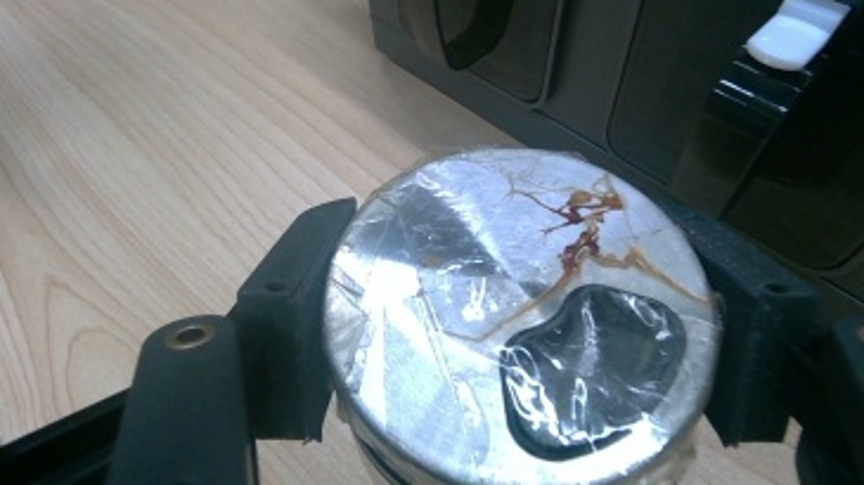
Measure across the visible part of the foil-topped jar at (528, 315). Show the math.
True size ≈ 4.8 cm
Opposite edges: (325, 315), (718, 315)
Size in pixels = 718 − 325 = 393 px
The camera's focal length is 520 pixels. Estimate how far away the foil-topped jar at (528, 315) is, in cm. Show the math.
Depth = focal length × true size / size in pixels = 520 × 4.8 / 393 = 6.4 cm
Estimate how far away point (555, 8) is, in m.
0.168
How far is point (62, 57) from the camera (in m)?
0.291
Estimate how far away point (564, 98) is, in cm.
18.9
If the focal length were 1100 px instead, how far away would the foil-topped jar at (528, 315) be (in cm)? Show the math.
Depth = focal length × true size / size in pixels = 1100 × 4.8 / 393 = 13.4 cm
